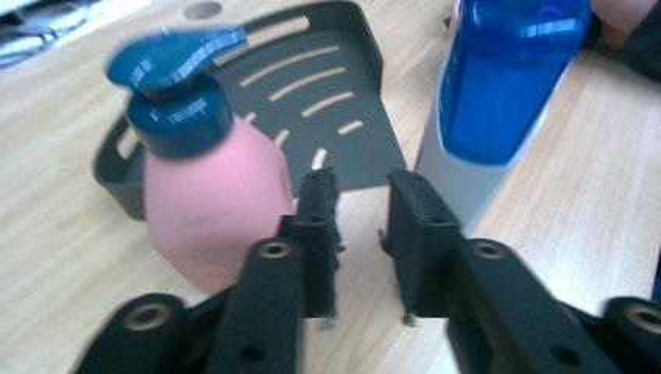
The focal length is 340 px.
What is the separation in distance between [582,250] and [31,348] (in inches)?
13.72

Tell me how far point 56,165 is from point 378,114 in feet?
0.917

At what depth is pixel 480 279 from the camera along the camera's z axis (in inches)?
2.43

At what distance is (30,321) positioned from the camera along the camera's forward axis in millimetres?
208

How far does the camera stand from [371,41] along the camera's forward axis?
312mm

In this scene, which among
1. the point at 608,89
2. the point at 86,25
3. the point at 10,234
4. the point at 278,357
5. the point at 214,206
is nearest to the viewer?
the point at 278,357

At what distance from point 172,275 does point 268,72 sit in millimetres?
222

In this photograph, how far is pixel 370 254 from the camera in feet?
0.743

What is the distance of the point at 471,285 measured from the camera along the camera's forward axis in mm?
64

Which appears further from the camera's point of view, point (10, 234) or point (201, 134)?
point (10, 234)

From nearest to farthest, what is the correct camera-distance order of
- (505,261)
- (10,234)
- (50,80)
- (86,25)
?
1. (505,261)
2. (10,234)
3. (50,80)
4. (86,25)

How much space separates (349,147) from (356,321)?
139mm

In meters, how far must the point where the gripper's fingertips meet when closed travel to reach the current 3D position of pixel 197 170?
0.069

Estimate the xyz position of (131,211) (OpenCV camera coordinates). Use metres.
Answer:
(-0.141, 0.017, 0.238)

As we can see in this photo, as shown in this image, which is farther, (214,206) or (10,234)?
(10,234)

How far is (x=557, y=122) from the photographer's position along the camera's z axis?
29.5 centimetres

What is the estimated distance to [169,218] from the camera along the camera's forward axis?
14.5cm

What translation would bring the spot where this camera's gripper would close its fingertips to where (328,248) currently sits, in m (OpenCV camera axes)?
(-0.010, 0.007, -0.035)

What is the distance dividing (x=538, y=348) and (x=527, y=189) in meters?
0.239

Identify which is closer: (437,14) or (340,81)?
(340,81)

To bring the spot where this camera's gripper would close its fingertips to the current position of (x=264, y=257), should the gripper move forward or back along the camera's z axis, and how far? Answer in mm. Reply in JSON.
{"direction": "back", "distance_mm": 43}

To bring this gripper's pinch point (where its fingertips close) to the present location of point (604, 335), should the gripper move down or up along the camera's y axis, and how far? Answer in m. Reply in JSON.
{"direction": "down", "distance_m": 0.018}

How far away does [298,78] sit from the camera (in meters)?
0.341

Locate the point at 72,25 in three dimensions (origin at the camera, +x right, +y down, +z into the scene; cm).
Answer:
(-125.4, -78.6, 163.0)

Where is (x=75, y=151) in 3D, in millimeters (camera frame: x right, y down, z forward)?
(-223, -31, 294)

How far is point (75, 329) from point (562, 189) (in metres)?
0.344

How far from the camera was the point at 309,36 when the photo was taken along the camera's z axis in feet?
1.261
